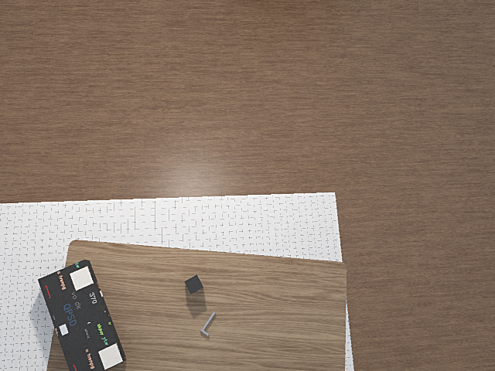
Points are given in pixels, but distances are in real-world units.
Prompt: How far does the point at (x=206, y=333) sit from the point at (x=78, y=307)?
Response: Approx. 297 mm

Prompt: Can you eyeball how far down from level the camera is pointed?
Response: Approx. 75 deg

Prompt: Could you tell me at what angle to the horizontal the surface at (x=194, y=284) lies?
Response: Approx. 0 deg

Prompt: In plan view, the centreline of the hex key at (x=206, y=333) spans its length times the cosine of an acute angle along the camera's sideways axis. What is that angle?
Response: Approx. 55 deg

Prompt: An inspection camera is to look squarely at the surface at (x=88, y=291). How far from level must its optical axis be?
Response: Approx. 90 deg

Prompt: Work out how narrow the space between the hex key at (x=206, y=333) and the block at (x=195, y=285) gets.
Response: Approx. 61 mm

